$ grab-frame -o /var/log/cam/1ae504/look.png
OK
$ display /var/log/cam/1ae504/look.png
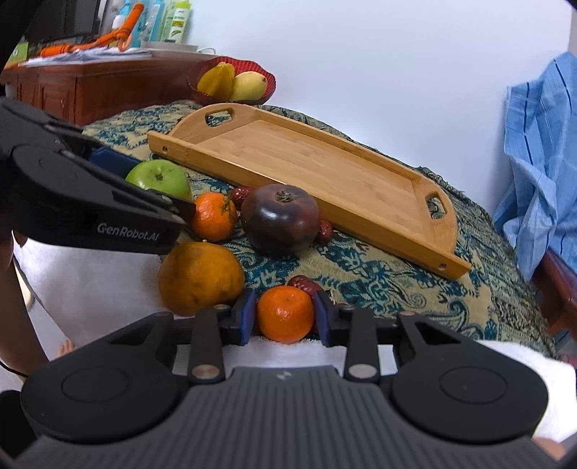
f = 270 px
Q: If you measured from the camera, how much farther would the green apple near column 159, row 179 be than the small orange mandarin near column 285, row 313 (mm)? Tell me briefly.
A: 33 mm.
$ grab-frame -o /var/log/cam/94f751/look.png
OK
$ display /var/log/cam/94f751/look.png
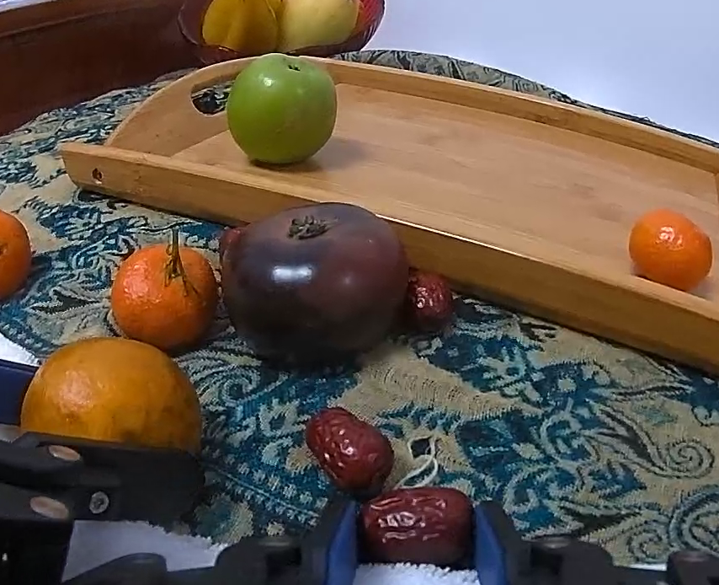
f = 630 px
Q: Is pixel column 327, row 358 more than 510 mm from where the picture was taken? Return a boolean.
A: false
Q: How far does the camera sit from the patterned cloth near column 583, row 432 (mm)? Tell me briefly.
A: 193 mm, roughly.
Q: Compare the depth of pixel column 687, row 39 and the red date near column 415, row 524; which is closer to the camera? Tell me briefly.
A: Should be the red date near column 415, row 524.
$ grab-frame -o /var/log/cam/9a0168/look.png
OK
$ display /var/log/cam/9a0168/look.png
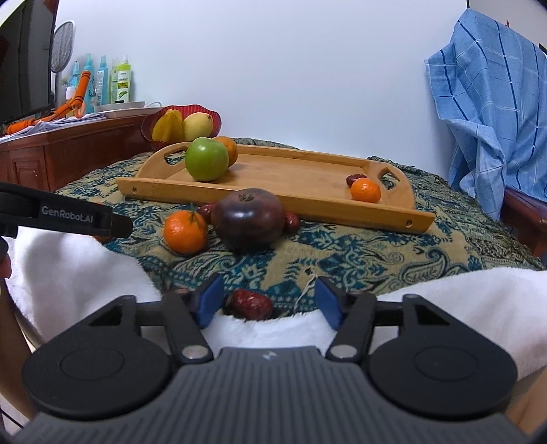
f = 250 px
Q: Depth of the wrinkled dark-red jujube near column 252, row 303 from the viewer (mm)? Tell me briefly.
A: 158 mm, roughly.
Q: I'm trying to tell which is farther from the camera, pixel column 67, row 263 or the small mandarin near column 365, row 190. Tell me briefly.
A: The small mandarin near column 365, row 190 is more distant.
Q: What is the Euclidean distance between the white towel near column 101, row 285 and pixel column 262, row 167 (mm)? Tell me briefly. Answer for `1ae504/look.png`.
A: The distance is about 222 mm.
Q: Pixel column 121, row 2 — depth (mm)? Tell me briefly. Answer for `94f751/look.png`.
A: Its depth is about 602 mm.
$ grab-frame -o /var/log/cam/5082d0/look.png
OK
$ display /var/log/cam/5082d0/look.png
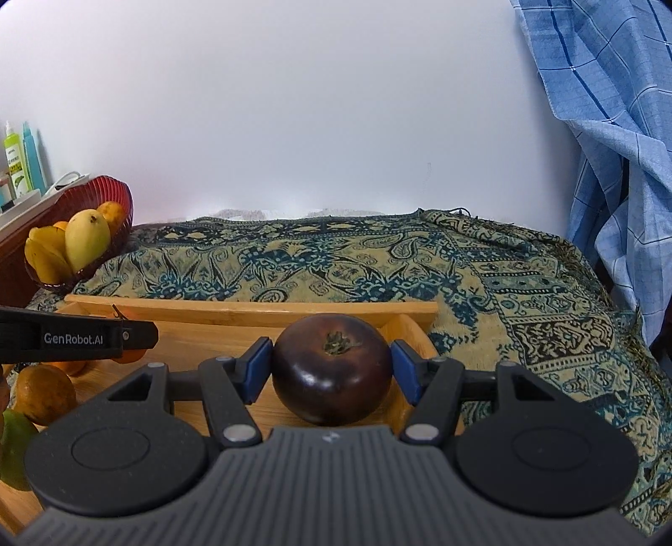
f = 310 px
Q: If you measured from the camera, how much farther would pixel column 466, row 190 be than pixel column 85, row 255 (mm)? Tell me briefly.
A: Pixel column 466, row 190 sits 178 mm further back.
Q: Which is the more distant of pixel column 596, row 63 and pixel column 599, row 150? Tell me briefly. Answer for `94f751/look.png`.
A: Pixel column 596, row 63 is further away.
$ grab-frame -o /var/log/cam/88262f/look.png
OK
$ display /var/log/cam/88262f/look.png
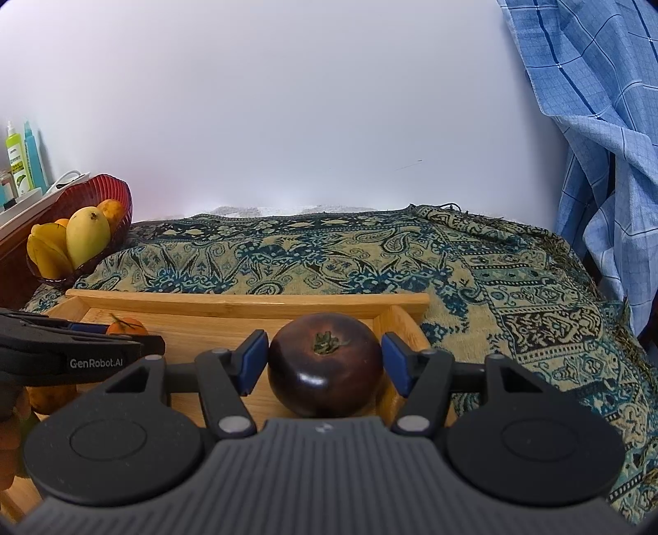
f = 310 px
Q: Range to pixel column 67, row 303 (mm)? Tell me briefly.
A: Somewhere near 246 mm.
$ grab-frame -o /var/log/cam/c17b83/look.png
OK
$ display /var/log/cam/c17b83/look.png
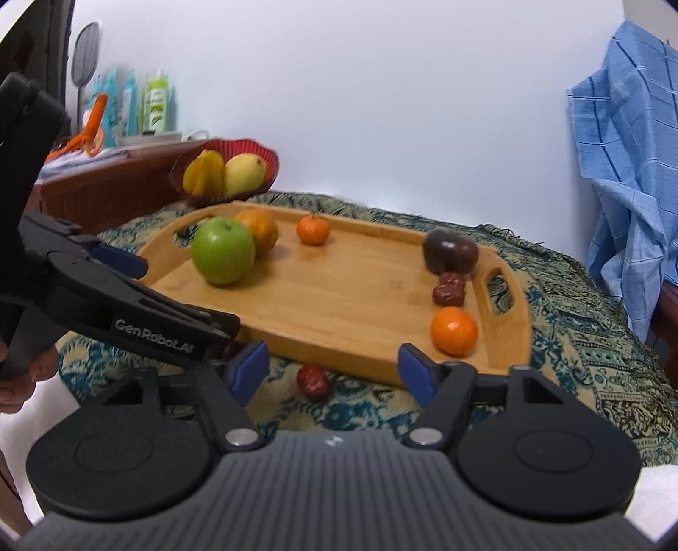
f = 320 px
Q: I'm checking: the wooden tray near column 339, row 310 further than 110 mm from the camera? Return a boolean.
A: true
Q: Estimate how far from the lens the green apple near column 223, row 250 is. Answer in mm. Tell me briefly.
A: About 257 mm.
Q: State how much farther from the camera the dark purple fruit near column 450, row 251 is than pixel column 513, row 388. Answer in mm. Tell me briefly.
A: Looks like 245 mm.
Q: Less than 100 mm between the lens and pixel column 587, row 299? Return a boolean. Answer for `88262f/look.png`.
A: false
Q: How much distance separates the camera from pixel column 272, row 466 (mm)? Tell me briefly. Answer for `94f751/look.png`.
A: The depth is 185 mm.
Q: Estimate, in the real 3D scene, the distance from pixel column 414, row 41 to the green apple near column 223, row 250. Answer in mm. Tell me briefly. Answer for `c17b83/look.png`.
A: It's about 656 mm.
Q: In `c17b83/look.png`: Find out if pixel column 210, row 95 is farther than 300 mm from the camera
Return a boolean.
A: true
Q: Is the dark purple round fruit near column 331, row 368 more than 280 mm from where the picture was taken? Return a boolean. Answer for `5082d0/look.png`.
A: false
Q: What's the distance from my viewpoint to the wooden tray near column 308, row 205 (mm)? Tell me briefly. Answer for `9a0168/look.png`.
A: I'd estimate 261 mm.
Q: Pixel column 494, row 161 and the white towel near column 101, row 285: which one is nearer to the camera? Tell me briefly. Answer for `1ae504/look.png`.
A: The white towel near column 101, row 285 is in front.
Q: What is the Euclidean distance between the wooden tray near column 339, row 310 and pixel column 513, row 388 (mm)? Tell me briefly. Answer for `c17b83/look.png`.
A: That's roughly 198 mm.
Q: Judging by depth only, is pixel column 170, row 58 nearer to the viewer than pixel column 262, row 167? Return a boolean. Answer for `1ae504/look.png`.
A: false
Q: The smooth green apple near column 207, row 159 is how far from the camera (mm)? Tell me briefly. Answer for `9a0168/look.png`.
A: Around 311 mm.
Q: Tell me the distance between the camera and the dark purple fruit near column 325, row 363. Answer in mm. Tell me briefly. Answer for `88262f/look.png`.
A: Somewhere near 124 mm.
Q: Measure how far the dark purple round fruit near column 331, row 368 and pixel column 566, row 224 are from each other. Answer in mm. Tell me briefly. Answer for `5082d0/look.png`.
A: That's roughly 629 mm.
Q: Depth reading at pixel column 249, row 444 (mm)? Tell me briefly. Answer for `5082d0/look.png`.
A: Depth: 55 mm.
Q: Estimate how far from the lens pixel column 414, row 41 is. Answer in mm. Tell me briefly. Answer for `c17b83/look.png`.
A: About 568 mm from the camera.
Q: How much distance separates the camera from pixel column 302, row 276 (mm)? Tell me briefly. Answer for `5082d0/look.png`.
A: Roughly 322 mm.
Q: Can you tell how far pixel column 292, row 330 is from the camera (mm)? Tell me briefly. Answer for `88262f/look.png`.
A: About 137 mm from the camera.
